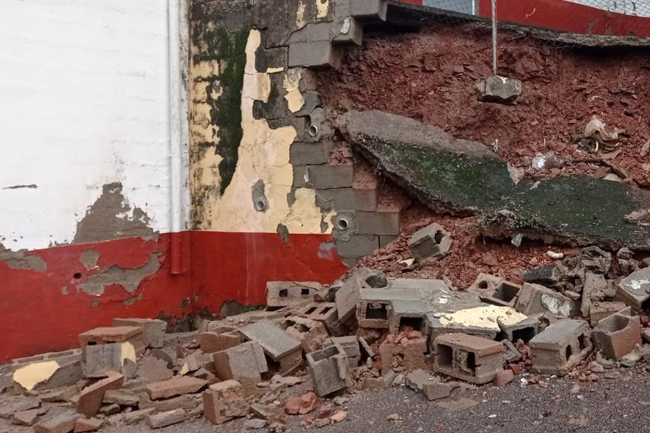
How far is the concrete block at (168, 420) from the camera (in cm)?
477.7
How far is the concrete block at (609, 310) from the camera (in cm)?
519.1
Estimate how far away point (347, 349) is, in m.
5.137
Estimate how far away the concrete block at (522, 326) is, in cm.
509.4
